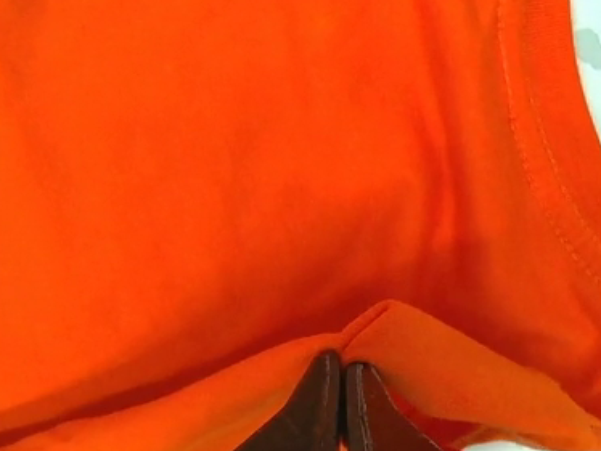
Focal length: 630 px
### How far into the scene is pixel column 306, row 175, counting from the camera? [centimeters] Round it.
21 cm

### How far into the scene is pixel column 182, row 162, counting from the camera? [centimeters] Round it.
21 cm

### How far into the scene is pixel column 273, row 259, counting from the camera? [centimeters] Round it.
22 cm

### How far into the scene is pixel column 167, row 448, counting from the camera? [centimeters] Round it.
23 cm

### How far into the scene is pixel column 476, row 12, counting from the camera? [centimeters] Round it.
19 cm

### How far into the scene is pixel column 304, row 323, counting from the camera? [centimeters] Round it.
23 cm

